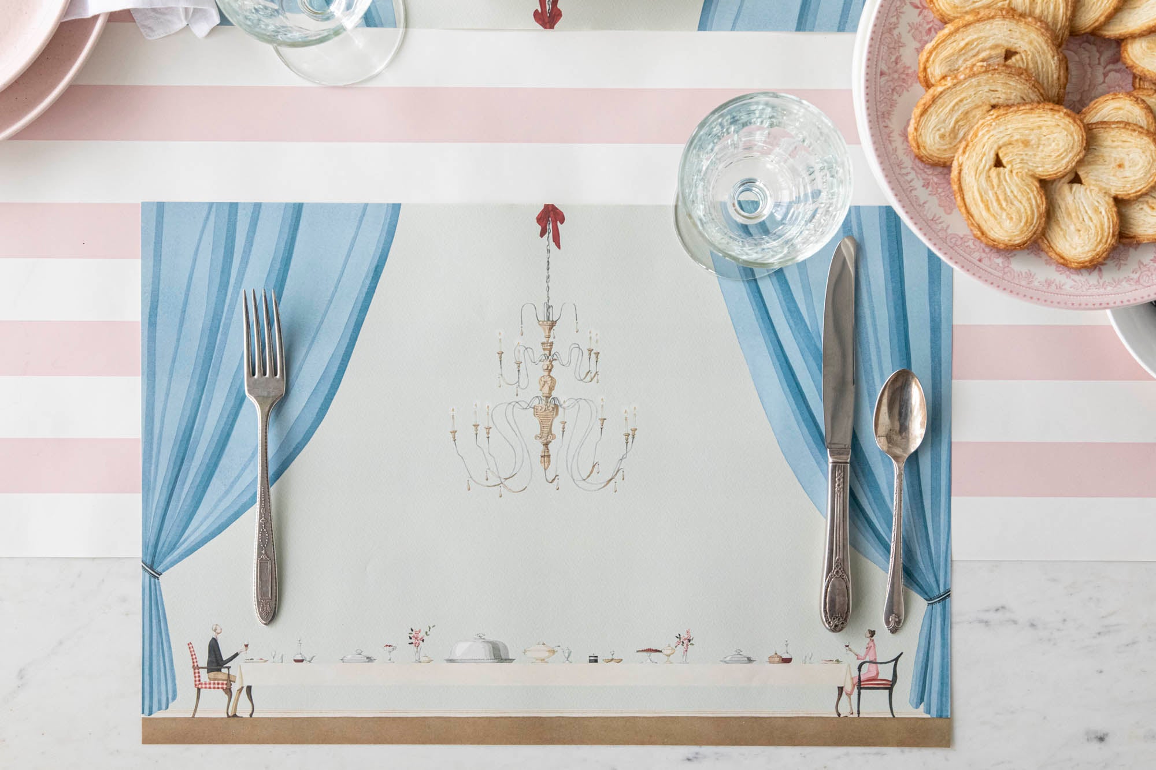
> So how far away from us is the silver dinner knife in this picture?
Looking through the camera, the silver dinner knife is about 47cm away.
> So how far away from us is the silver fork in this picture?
Looking through the camera, the silver fork is about 48cm away.
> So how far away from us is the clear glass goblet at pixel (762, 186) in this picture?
Looking through the camera, the clear glass goblet at pixel (762, 186) is about 48cm away.
